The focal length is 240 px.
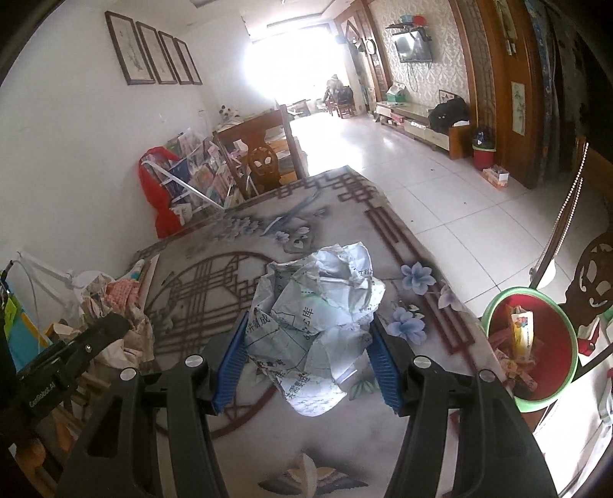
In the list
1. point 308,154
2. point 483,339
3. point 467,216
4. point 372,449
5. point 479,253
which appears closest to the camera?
point 372,449

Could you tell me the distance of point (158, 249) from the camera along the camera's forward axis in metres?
0.689

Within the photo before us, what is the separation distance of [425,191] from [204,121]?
89.45 inches

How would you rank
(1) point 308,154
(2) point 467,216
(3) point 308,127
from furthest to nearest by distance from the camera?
(3) point 308,127, (1) point 308,154, (2) point 467,216

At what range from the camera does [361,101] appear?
384.3 cm

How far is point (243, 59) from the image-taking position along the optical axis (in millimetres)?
2411

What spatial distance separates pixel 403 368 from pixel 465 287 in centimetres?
128.6

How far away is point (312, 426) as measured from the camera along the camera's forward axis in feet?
0.777

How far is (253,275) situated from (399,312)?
0.932 ft

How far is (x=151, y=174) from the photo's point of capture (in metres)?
0.928

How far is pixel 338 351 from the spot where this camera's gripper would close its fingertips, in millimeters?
38

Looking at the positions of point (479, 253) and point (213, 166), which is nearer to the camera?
point (479, 253)

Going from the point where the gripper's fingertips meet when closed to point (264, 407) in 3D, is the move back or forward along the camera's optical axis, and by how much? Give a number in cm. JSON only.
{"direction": "forward", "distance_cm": 14.2}

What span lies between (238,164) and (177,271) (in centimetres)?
81.5

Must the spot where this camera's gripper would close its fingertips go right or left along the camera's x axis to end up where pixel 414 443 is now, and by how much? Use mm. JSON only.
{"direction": "right", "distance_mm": 26}

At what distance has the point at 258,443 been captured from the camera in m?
0.237

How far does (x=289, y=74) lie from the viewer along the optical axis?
373.0 cm

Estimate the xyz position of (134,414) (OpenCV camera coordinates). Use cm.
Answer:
(-5.0, 4.6, 4.3)

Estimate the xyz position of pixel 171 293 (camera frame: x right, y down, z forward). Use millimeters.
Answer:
(-328, 87, 502)

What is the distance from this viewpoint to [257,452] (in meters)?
0.229

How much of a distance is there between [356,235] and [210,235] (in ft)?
1.361

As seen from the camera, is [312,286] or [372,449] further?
[372,449]

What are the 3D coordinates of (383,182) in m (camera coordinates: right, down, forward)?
(0.699, -0.677, 1.985)

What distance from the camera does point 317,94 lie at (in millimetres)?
4235

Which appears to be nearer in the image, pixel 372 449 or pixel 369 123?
pixel 372 449

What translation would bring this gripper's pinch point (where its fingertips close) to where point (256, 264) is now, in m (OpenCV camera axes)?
(-0.103, -0.021, 0.349)

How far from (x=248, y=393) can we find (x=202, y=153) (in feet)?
5.390
